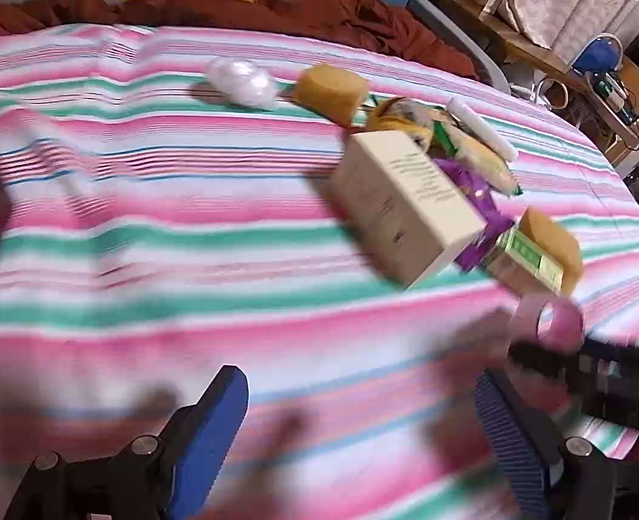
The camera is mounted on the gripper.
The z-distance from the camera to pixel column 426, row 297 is 24.1 centimetres.
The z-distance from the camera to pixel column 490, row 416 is 9.4 centimetres.
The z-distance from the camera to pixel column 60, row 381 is 14.5 centimetres.
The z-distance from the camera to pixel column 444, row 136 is 32.6 centimetres.
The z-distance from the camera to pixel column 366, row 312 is 22.0 centimetres.
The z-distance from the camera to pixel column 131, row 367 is 16.0 centimetres.
